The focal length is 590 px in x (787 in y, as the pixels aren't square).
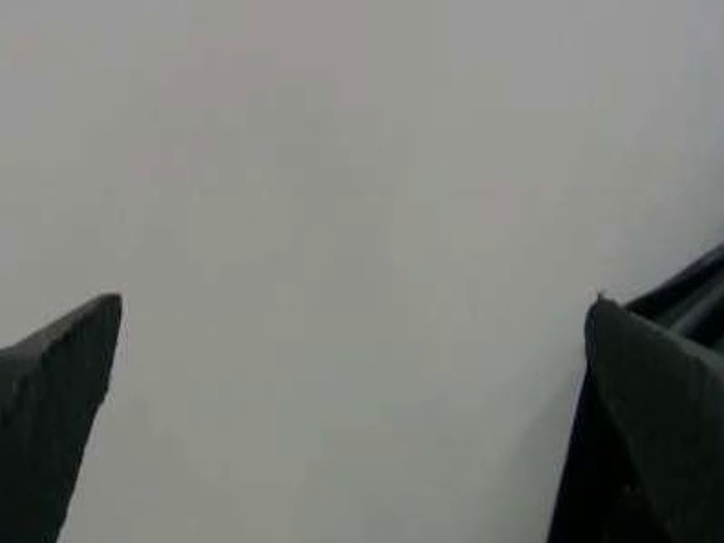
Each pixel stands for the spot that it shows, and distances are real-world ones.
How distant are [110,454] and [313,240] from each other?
215 mm

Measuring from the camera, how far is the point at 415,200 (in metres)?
0.459

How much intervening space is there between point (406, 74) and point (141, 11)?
0.646 ft

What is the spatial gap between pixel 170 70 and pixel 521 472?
36.5 cm

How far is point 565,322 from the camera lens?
0.482 metres

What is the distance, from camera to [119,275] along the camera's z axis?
1.474 feet

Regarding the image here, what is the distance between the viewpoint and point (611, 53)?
1.501 feet

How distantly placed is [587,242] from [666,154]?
0.239 ft

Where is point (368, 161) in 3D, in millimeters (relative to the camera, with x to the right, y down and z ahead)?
(4, -61, 453)

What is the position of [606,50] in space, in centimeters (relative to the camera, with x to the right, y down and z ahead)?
(17.6, -12.0, 45.7)

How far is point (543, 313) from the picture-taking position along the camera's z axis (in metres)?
0.479

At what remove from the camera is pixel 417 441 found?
0.486m

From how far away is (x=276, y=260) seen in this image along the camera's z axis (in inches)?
17.99

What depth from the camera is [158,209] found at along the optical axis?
445mm

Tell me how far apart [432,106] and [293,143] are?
0.105 meters

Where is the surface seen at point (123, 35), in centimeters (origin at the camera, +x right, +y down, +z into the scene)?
(-17.6, -13.0, 42.7)

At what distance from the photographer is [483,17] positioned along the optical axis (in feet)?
1.464

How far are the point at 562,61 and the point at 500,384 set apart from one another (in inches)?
7.41
